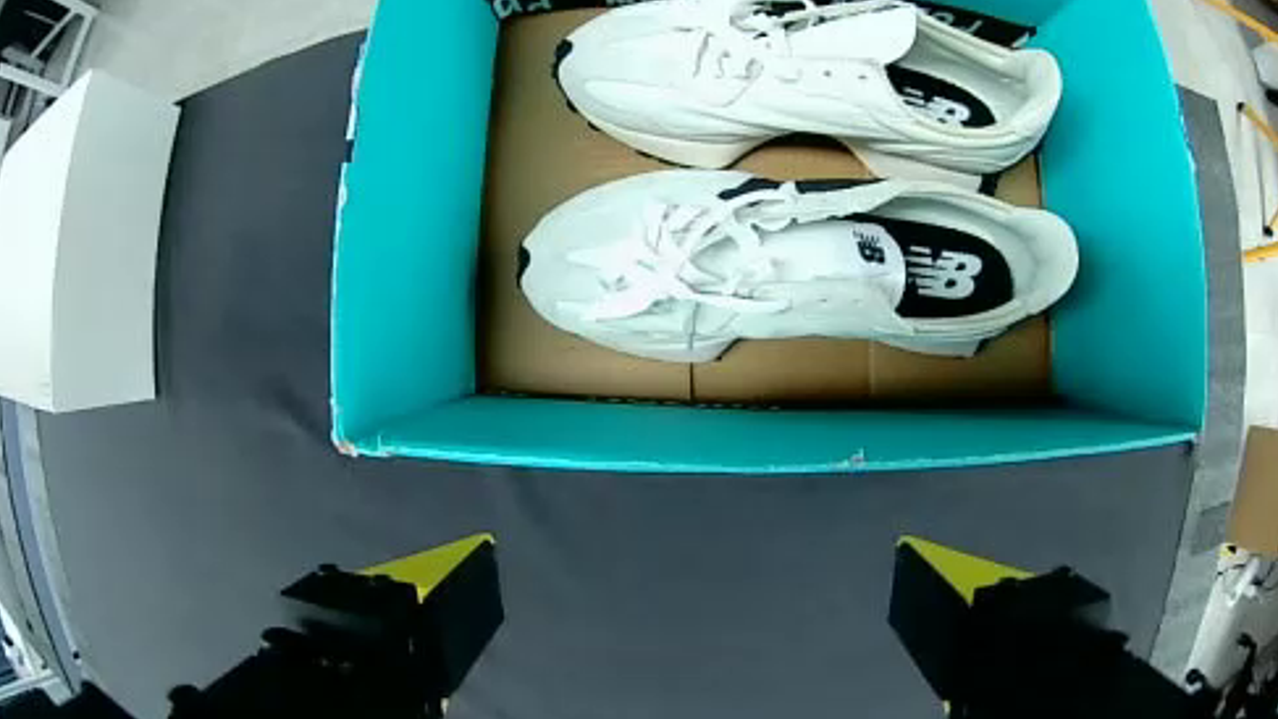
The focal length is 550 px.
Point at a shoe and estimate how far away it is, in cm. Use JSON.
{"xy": [667, 266], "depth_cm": 24.2}
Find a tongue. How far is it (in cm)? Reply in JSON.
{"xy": [877, 35], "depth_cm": 21.7}
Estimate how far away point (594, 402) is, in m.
0.306
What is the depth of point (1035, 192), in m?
0.333
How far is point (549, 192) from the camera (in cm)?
33.6
